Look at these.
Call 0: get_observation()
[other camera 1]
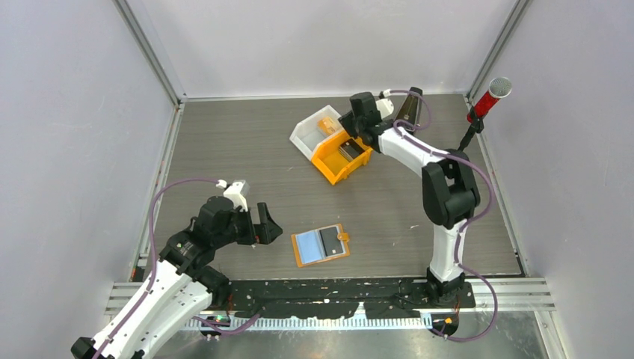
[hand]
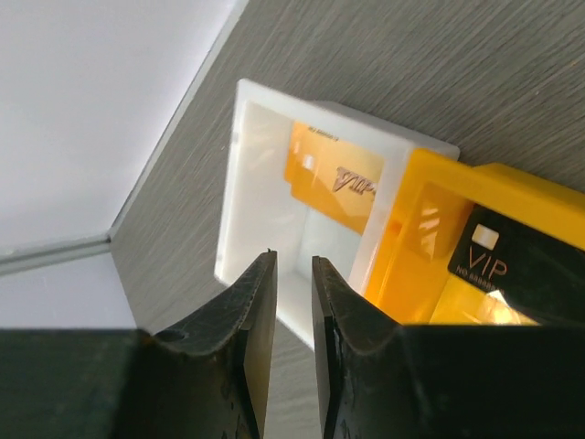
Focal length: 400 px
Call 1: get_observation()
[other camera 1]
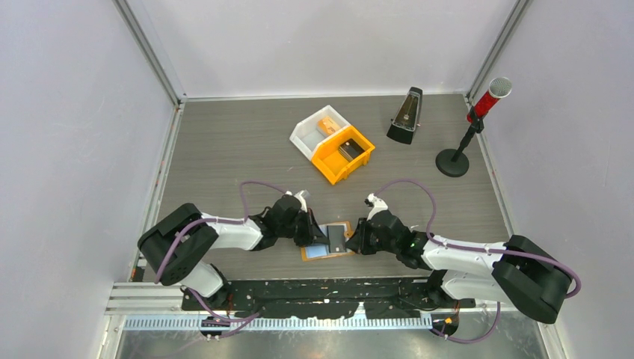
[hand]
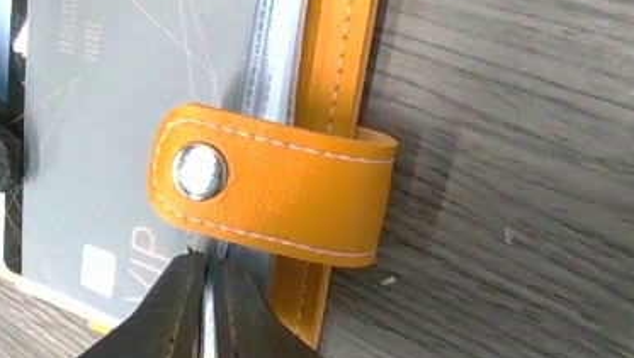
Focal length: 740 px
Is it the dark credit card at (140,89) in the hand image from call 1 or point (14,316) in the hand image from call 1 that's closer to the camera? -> dark credit card at (140,89) in the hand image from call 1
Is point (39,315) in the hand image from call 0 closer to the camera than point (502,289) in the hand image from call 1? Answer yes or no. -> No
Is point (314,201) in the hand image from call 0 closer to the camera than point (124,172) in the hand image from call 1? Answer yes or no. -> No
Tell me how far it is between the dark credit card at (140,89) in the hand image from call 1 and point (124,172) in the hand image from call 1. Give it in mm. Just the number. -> 18
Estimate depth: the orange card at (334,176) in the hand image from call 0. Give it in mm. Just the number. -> 243
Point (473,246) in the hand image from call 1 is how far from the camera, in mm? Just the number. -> 130
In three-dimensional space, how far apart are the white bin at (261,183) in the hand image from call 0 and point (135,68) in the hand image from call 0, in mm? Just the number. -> 216
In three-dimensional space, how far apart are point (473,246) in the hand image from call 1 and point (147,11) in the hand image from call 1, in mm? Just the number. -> 74
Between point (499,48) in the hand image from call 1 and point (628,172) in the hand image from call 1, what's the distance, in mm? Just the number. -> 27
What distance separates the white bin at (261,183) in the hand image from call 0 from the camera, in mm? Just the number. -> 269
